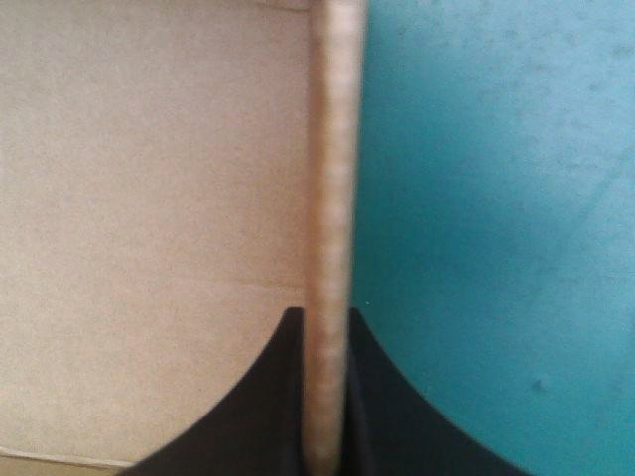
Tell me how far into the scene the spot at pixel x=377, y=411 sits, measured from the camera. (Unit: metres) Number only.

0.076

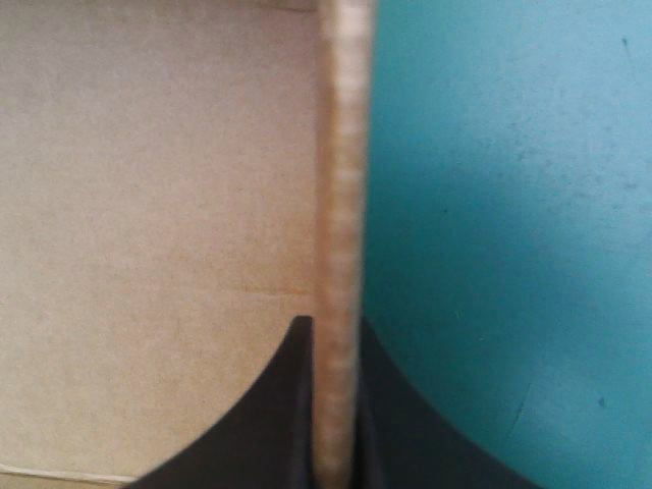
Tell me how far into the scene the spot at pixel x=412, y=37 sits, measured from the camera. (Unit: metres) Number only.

0.293

